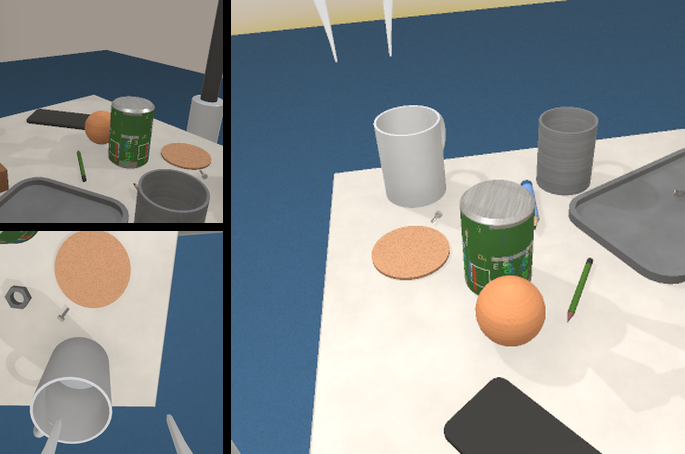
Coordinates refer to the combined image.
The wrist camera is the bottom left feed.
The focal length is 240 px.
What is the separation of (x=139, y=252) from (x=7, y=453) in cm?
174.3

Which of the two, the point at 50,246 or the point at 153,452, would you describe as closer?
the point at 50,246

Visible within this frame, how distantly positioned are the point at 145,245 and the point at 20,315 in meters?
0.183

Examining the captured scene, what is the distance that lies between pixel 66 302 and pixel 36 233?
8.8cm

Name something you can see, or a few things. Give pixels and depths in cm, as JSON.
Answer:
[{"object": "nut", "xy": [13, 301], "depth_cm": 30.9}, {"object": "bolt", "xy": [63, 315], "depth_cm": 32.0}, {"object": "coaster", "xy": [92, 268], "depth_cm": 30.2}, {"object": "mug", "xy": [74, 395], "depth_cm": 34.9}]

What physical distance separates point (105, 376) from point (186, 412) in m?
1.432

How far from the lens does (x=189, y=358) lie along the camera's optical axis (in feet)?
4.648

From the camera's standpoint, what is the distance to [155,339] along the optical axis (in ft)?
1.131

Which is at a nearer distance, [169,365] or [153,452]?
[169,365]

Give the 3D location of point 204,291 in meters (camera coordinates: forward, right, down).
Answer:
(1.273, 0.488, -0.263)

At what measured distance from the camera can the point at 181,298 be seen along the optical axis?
1.280 meters

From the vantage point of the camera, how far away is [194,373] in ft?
4.777

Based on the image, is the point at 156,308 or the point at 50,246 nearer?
the point at 50,246

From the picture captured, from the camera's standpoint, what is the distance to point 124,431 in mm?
1602

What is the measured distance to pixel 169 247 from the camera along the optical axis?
0.299 m

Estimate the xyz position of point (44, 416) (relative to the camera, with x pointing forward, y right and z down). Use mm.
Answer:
(279, -77, 84)

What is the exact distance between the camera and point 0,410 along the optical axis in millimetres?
1501

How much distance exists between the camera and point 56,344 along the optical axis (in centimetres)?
34.2
